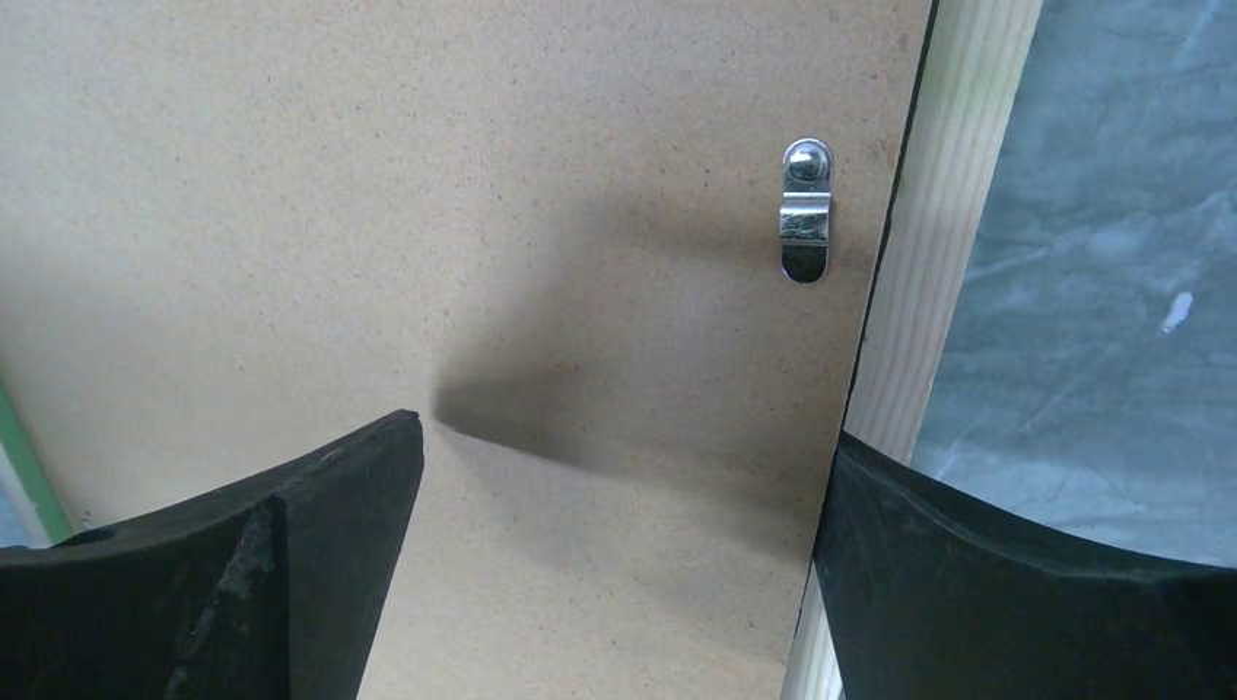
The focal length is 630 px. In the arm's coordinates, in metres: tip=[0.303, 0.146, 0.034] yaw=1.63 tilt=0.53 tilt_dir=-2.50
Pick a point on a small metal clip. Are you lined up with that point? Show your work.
Small metal clip: at (810, 156)
Spot straight below the gripper: (605, 426)
Gap right in the picture ≈ 0.040 m
Gap up in the picture ≈ 0.065 m
Picture right, in the arm's axes = (cos(yaw), sin(yaw)) = (cos(1.63), sin(1.63)) = (-0.059, 0.998)
Picture up, in the arm's axes = (-sin(yaw), cos(yaw)) = (-0.998, -0.059)
Move = gap right · picture right + gap up · picture up = 0.040 · (-0.059, 0.998) + 0.065 · (-0.998, -0.059) = (-0.067, 0.036) m
Goal = tip + move = (0.303, 0.146) + (-0.067, 0.036) = (0.236, 0.182) m
Distance to move = √((-0.067)² + 0.036²) = 0.076 m
Lined up (within 0.02 m)? 0.076 ≥ 0.02, so no
